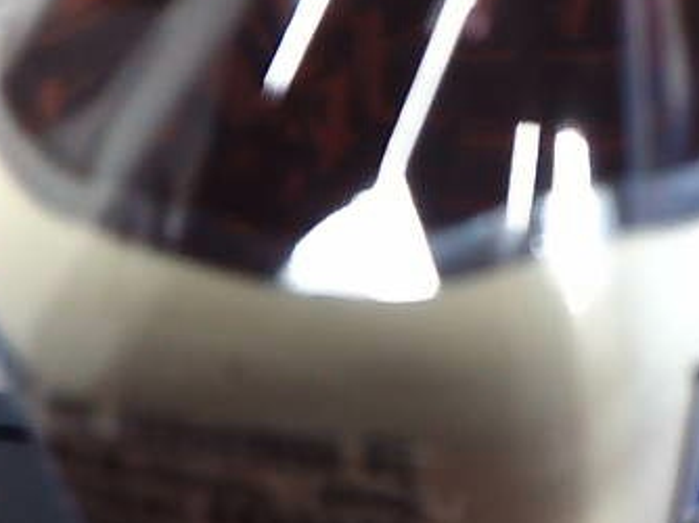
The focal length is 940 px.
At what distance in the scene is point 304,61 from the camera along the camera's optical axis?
0.061 meters

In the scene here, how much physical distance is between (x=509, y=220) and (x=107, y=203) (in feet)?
0.092

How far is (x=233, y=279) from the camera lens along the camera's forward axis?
51 millimetres

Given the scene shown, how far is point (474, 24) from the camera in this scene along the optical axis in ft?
0.196

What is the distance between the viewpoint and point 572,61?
7.1cm

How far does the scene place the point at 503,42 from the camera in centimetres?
6.1

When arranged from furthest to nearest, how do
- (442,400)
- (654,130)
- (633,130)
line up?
(654,130) → (633,130) → (442,400)

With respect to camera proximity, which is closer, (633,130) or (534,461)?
(534,461)

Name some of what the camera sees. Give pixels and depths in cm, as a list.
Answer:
- dark tea bottle [425,291]: 4.9 cm

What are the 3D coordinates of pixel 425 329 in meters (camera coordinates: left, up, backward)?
(-0.004, -0.003, -0.047)

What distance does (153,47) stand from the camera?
0.073m

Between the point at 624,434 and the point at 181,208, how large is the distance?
30 millimetres

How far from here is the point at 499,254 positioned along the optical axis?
0.051m

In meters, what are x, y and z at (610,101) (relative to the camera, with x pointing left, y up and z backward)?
(-0.022, 0.013, -0.077)

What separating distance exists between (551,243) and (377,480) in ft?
0.057

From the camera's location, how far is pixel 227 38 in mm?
66

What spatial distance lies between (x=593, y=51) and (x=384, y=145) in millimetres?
30

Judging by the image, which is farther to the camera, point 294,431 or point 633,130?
point 633,130
